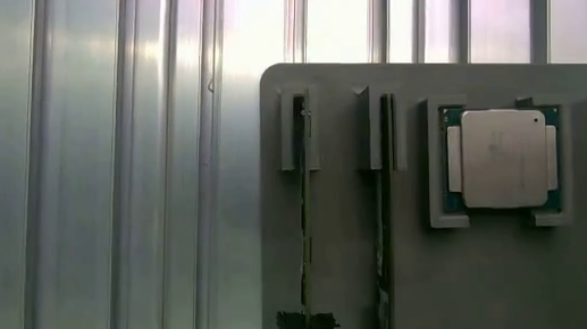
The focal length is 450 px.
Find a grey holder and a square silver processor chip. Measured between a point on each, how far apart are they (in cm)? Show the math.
Grey holder: at (489, 302), depth ≈ 20.4 cm
Square silver processor chip: at (502, 159), depth ≈ 19.3 cm
Difference in the image plane ≈ 6.6 cm
Depth difference = 20.4 - 19.3 = 1.1 cm
Straight-line distance = √(difference in the image plane² + depth difference²) = √(6.6² + 1.1²) = 6.7 cm
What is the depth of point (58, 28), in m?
0.210
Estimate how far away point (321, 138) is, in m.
0.204
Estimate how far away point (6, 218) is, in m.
0.205
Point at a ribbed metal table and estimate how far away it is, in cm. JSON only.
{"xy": [93, 225], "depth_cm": 20.7}
